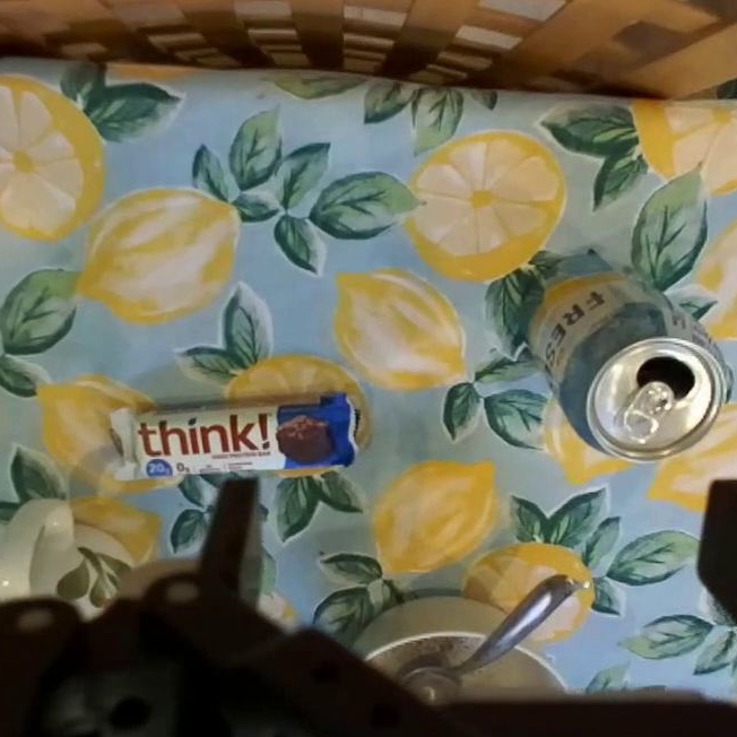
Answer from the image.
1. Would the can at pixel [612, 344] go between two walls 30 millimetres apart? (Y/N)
N
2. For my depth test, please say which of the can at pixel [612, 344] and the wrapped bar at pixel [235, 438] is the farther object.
The wrapped bar
